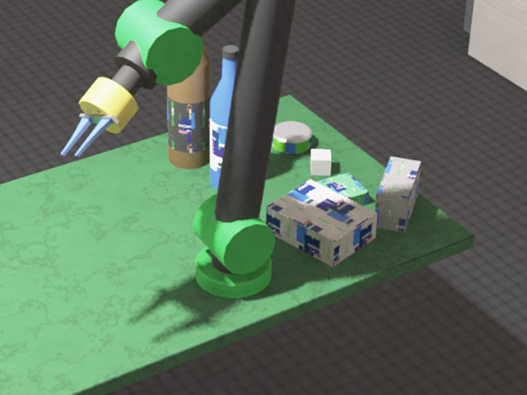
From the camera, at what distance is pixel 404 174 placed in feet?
8.93

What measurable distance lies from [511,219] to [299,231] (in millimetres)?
1549

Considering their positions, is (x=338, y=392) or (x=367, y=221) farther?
(x=338, y=392)

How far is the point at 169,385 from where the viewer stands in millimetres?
3406

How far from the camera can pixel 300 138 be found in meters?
2.90

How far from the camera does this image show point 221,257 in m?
2.46

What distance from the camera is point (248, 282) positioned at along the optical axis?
98.35 inches

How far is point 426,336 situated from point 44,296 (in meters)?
1.36

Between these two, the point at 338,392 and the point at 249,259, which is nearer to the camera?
the point at 249,259

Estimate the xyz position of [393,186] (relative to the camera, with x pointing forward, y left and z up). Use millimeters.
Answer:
(2684, -248, 21)

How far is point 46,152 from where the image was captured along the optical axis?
4.27 meters

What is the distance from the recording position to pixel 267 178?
2.84 metres

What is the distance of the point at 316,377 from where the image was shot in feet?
11.29

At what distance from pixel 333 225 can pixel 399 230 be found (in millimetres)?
156

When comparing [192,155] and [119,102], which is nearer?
[119,102]

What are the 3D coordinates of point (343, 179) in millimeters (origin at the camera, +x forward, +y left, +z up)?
(2790, -160, 35)

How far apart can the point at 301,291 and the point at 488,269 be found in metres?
1.40
